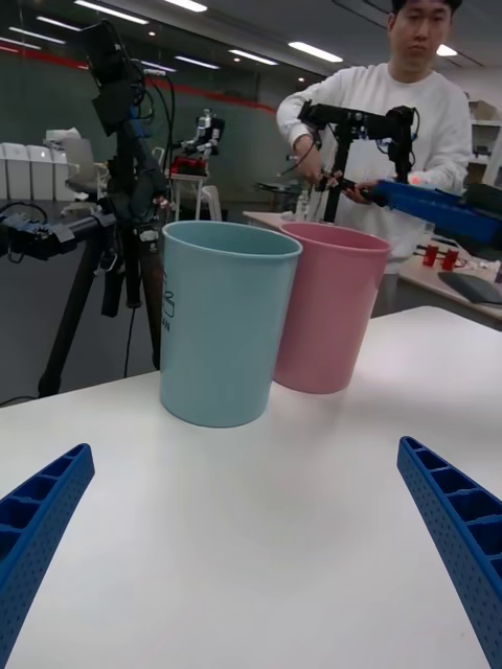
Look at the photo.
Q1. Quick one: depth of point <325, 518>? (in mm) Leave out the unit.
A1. 378

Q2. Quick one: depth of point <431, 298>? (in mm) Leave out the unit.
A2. 1445

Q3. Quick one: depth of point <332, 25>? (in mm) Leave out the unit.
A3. 4437

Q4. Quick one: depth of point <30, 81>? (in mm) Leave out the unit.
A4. 4060

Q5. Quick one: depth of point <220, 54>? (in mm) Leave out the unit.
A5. 4848

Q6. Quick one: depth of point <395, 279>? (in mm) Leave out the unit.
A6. 1361

